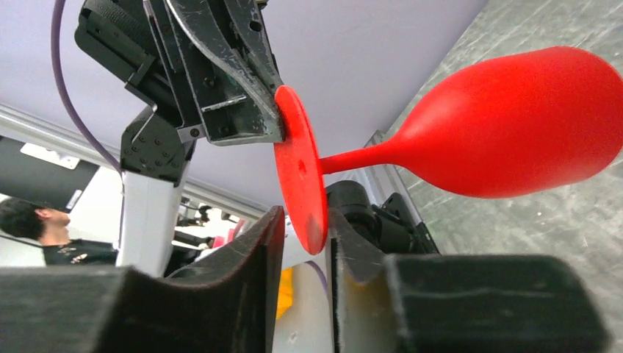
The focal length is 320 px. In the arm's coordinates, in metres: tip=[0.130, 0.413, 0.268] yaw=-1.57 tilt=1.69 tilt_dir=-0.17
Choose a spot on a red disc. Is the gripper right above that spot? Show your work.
Red disc: pixel (299, 172)
Going straight down, the gripper lands at: (304, 215)
Gap right in the picture ~ 0.016 m
Gap up in the picture ~ 0.006 m
Picture right, in the arm's axes = (cos(yaw), sin(yaw)) = (cos(-1.57), sin(-1.57)) = (0.001, -1.000)
Picture up, in the arm's axes = (-sin(yaw), cos(yaw)) = (1.000, 0.001)
Move = gap right * picture right + gap up * picture up = 0.016 * (0.001, -1.000) + 0.006 * (1.000, 0.001) = (0.006, -0.016) m
Goal = tip + move = (0.130, 0.413) + (0.006, -0.016) = (0.136, 0.397) m
Length of the move = sqrt(0.006**2 + (-0.016)**2) = 0.017 m
Lined up (within 0.02 m)? 0.017 < 0.02, so yes
